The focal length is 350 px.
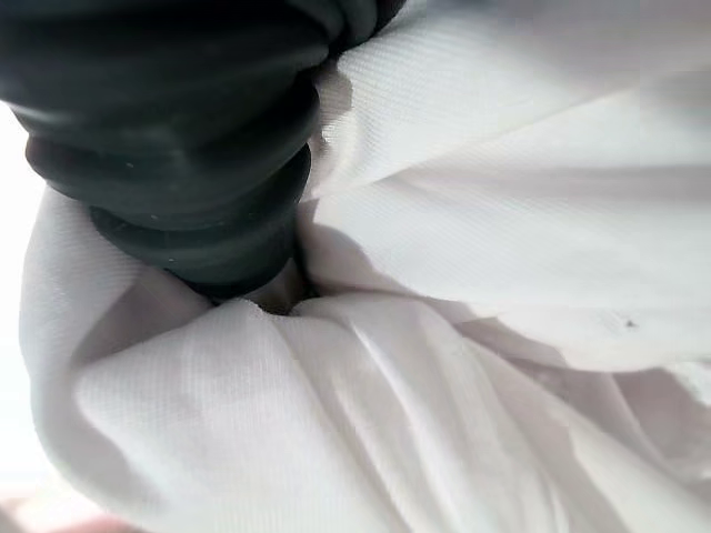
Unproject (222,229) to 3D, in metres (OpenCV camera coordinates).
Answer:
(-0.022, -0.010, 0.065)

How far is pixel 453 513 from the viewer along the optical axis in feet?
0.250

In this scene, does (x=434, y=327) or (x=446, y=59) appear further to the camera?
(x=434, y=327)

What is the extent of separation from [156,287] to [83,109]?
33 millimetres

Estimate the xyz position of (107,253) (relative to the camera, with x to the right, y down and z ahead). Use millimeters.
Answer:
(-44, -5, 66)

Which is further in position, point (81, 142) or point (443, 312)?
point (443, 312)

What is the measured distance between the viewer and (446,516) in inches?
2.99

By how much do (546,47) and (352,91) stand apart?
1.36 inches

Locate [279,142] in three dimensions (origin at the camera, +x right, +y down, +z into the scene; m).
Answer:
(-0.011, -0.026, 0.064)

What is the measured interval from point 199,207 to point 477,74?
2.18 inches

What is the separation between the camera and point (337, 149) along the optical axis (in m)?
0.068

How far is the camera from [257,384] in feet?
0.209

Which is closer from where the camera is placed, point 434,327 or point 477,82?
point 477,82

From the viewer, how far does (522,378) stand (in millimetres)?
98

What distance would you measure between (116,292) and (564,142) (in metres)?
0.091

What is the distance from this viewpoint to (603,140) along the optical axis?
0.070 m

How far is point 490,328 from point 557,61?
0.065m

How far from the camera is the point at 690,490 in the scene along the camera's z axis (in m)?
0.104

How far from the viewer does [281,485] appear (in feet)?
0.211

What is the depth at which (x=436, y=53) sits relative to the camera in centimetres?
6.0
